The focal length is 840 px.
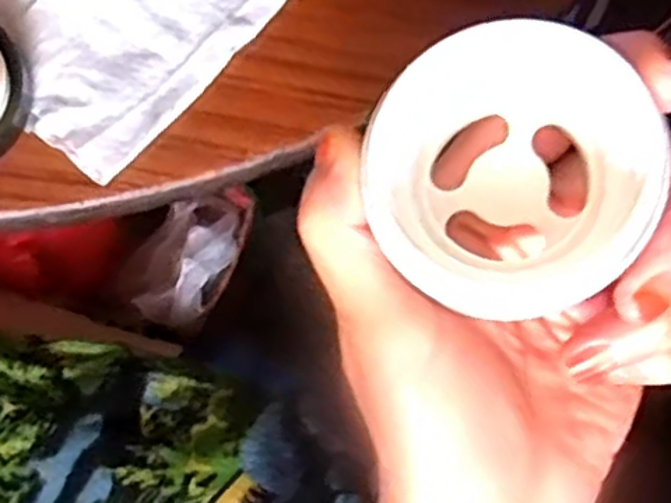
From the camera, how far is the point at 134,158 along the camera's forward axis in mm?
314

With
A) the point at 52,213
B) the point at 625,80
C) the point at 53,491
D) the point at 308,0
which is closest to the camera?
the point at 625,80

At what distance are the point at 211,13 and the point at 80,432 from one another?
325 millimetres

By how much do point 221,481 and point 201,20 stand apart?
0.328 meters

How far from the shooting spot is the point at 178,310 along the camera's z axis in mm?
651

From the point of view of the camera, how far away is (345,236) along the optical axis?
200mm

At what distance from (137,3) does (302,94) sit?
0.244ft

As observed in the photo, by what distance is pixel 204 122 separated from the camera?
0.326 metres

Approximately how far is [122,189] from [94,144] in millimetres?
19

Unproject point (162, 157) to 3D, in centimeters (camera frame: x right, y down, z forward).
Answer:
(-6.7, -3.6, 31.9)

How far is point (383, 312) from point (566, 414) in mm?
66

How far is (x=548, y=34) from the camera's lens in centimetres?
18.9

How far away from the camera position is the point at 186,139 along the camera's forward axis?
322mm

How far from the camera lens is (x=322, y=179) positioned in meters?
0.202

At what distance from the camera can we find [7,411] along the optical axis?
0.542m

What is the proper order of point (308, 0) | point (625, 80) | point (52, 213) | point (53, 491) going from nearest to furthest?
point (625, 80) → point (52, 213) → point (308, 0) → point (53, 491)

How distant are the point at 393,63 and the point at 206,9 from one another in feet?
0.254

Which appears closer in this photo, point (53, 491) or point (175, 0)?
point (175, 0)

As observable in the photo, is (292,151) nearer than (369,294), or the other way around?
(369,294)

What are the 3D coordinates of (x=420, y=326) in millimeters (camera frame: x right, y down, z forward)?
(19, 18, 197)

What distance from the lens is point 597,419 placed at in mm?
233

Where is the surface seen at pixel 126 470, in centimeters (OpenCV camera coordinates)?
(-13.9, 14.6, 54.0)

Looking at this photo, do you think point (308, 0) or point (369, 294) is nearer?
point (369, 294)
